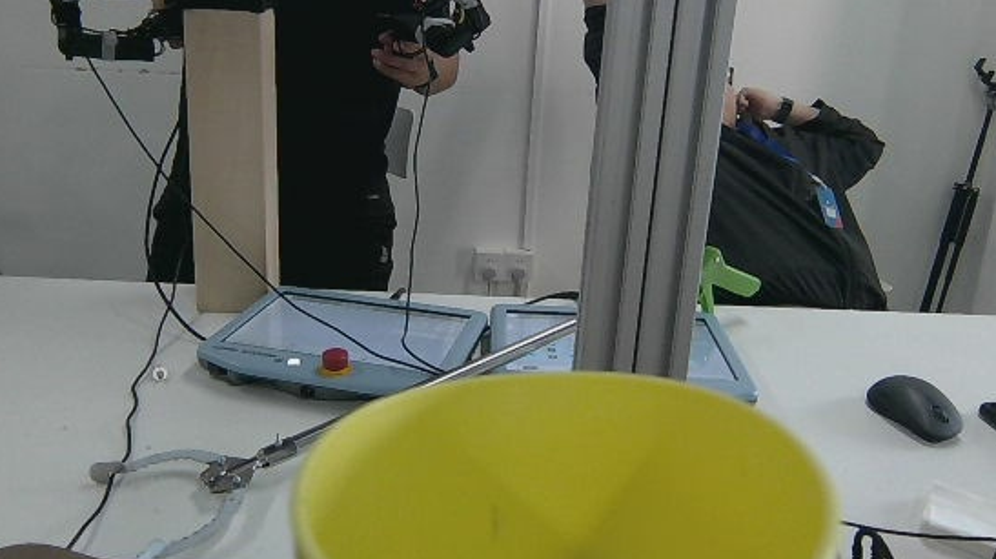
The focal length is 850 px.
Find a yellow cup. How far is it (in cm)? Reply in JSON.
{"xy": [536, 496], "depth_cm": 13.8}
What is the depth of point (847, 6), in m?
2.362
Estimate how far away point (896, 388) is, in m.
0.956
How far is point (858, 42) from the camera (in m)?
2.391
